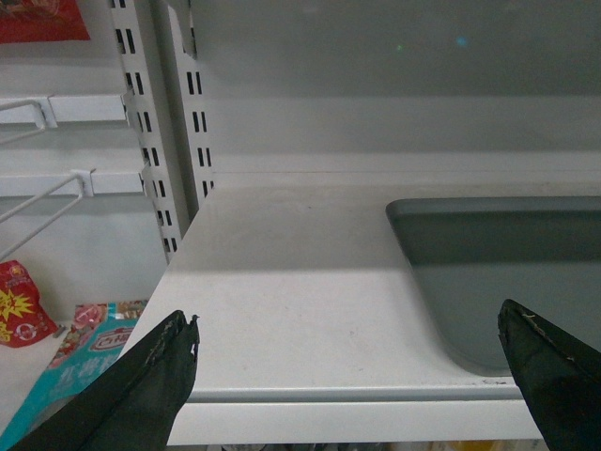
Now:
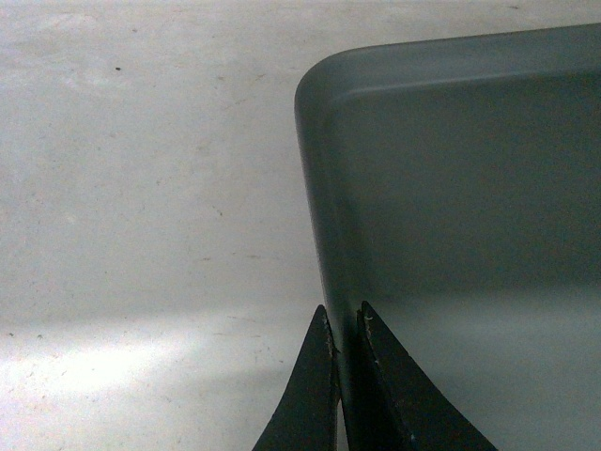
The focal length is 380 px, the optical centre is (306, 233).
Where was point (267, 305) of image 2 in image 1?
[382, 266]
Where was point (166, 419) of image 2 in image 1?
[358, 286]
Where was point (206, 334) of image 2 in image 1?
[365, 271]
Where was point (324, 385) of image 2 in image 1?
on the gripper
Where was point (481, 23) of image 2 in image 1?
[459, 193]
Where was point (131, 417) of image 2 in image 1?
[348, 286]
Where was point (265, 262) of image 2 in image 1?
[380, 257]
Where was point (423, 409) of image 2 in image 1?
on the gripper
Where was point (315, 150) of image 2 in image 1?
[393, 228]
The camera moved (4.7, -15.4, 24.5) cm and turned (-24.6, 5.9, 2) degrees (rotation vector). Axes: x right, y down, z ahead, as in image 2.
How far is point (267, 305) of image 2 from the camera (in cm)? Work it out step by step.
Same point in image 1: (382, 266)
Lens distortion: small
With the camera's turn undone = (382, 266) rotated by (24.6, -5.9, -2) degrees = (343, 96)
Disparity in y = 96 - 305 = -209 px
Pixels from centre = 96 - 233 = -137 px
Depth = (focal length * move down - pixels from centre * move ahead) / disparity = (380 * (-15.4) - (-137) * 24.5) / (-209) = (-5852 - (-3356.5)) / (-209) = -2495.5 / (-209) = 11.9 cm
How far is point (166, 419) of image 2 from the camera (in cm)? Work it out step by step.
Same point in image 1: (358, 286)
Lens distortion: small
With the camera's turn undone = (358, 286) rotated by (24.6, -5.9, -2) degrees = (318, 118)
Disparity in y = 118 - 419 = -301 px
Pixels from centre = 118 - 233 = -115 px
Depth = (focal length * move down - pixels from centre * move ahead) / disparity = (380 * (-15.4) - (-115) * 24.5) / (-301) = (-5852 - (-2817.5)) / (-301) = -3034.5 / (-301) = 10.1 cm
